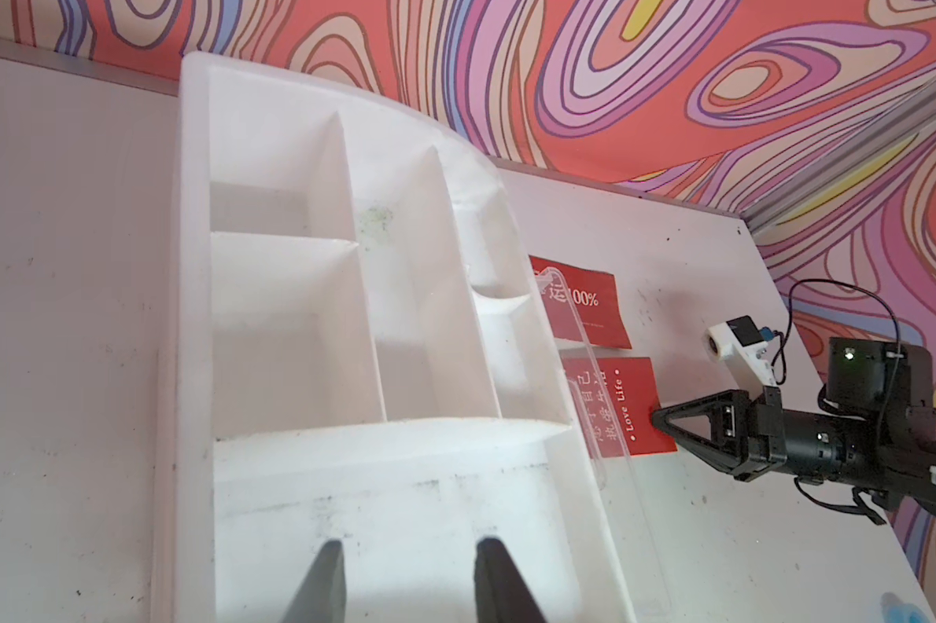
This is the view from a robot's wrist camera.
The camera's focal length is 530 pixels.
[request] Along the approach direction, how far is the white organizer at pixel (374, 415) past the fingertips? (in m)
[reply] 0.072 m
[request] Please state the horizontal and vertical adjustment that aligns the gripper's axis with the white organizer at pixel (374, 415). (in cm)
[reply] 1.2 cm to the left, 2.9 cm down
